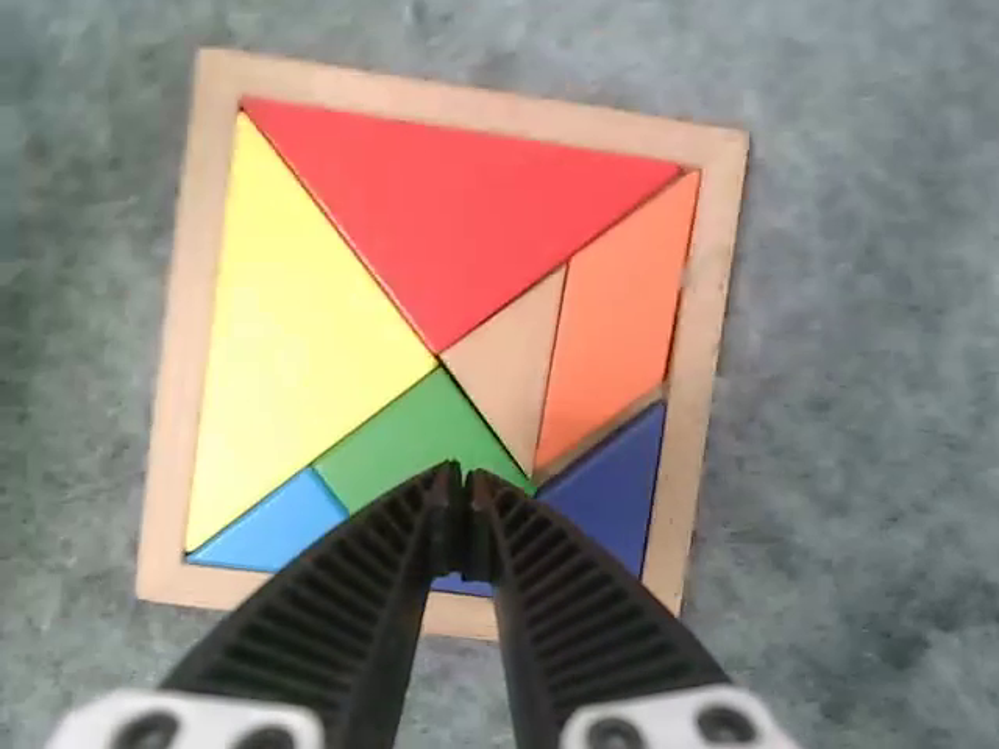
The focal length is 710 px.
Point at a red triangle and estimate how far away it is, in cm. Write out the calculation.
Pixel: (469, 219)
Edge pixels: (429, 349), (462, 130)
Span in the image = sqrt((462 - 429)^2 + (349 - 130)^2) = 221 px
True span ≈ 4.9 cm
Depth = focal length * true span / span in the image = 710 * 4.9 / 221 = 15.7 cm
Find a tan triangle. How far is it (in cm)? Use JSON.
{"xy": [508, 375], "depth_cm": 15.8}
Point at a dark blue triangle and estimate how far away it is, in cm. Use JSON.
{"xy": [607, 475], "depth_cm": 16.0}
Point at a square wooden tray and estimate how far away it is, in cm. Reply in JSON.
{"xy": [712, 358], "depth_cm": 16.1}
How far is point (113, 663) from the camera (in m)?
0.16
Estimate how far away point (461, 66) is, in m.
0.17
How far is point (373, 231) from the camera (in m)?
0.16
